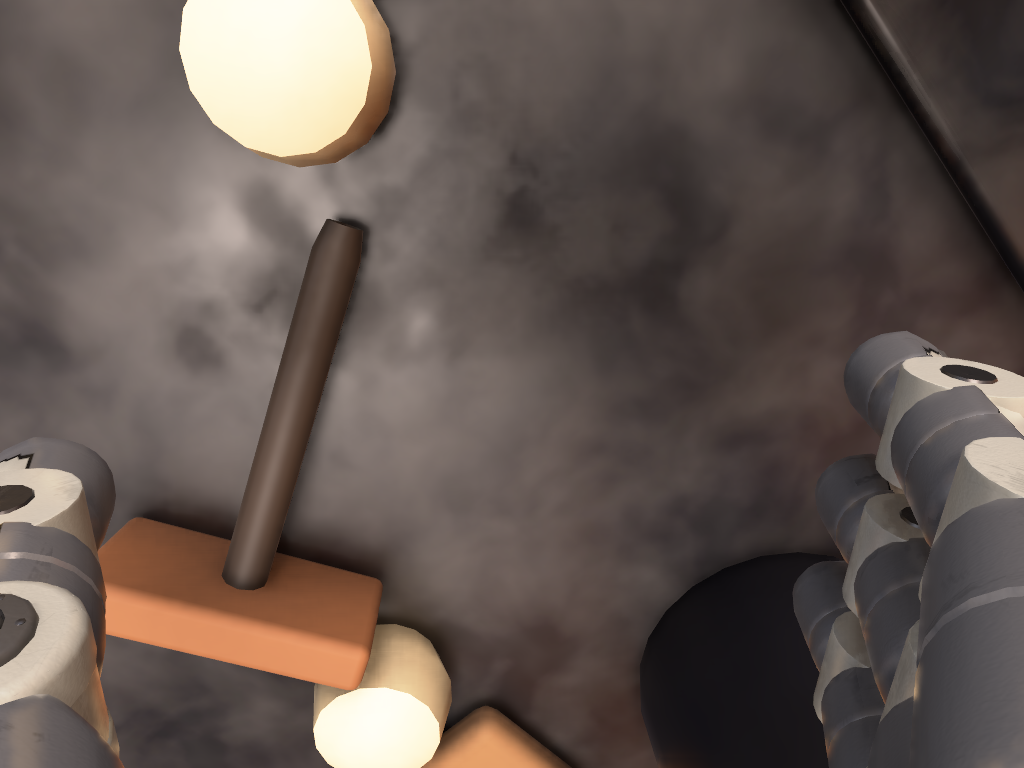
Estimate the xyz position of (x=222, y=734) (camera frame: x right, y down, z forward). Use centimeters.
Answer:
(-12.9, 15.6, 30.1)

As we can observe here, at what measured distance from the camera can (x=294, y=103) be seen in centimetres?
17.1

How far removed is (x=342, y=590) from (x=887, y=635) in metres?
0.196

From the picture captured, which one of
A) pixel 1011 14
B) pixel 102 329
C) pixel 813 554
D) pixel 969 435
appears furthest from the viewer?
pixel 813 554

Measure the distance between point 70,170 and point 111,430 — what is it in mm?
90

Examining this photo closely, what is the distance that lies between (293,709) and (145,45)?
0.861ft

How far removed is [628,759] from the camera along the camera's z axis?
0.320m

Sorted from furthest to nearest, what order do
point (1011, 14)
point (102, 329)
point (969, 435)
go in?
point (102, 329) → point (1011, 14) → point (969, 435)

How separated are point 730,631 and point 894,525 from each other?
5.48 inches

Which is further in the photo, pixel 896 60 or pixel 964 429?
pixel 896 60

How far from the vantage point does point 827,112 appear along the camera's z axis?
219mm

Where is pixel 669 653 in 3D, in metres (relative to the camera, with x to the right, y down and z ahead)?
(0.063, 0.108, 0.271)

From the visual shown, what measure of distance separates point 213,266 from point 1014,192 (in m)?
0.260

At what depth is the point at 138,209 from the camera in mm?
219

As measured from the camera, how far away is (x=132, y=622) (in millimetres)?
218

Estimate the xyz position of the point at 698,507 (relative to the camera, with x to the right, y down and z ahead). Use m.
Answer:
(0.074, 0.049, 0.271)

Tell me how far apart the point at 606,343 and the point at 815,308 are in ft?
0.249

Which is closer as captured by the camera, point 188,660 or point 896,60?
point 896,60

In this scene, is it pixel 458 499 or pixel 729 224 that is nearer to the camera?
pixel 729 224

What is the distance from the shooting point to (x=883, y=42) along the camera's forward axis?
19.9cm

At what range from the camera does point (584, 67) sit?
0.210 m

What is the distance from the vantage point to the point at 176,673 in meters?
0.287

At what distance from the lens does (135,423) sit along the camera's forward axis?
245 mm
